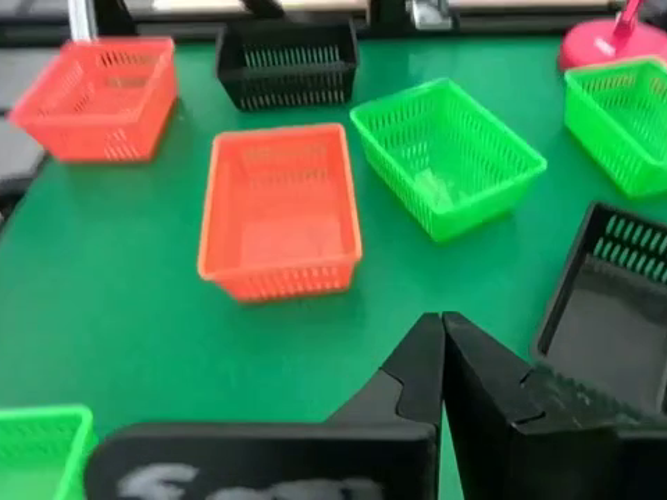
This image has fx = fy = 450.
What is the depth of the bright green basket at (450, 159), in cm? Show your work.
Actual span ≈ 11.2 cm
Opposite edges: (393, 192), (488, 111)
Span in the image = sqrt((488 - 393)^2 + (192 - 111)^2) = 125 px
Depth = focal length * actual span / span in the image = 450 * 11.2 / 125 = 40.3 cm
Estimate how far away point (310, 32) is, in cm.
51.9
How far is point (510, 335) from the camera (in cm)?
32.5
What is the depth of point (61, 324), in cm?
32.8
